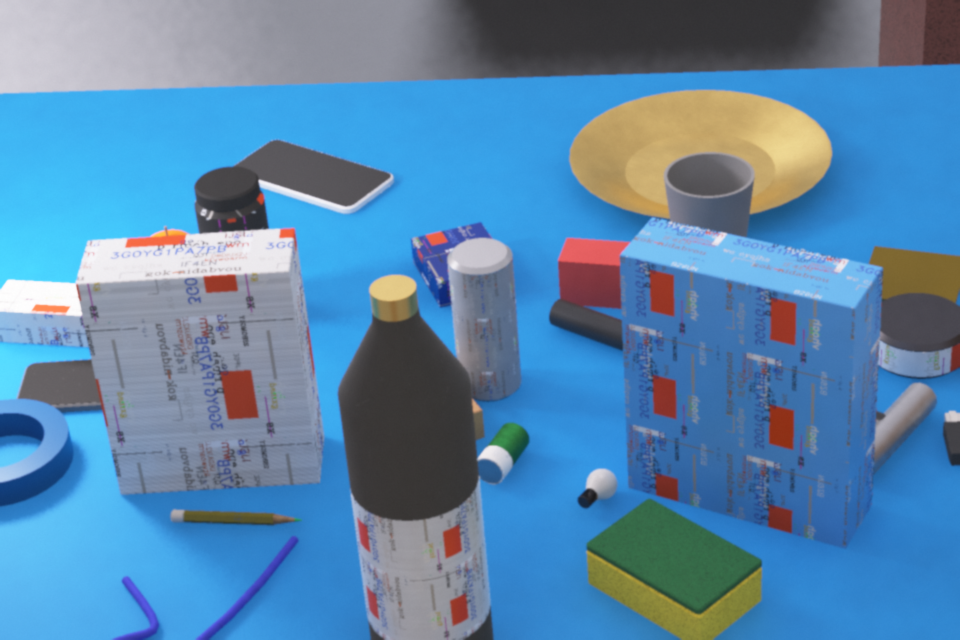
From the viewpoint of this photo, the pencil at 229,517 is 5.3 ft away.
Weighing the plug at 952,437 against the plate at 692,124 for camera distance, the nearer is the plug.
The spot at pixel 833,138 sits 6.7 ft from the camera.
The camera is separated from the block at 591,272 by 5.9 ft.
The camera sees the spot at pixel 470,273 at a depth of 5.4 ft.
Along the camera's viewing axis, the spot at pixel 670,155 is 6.7 ft out.
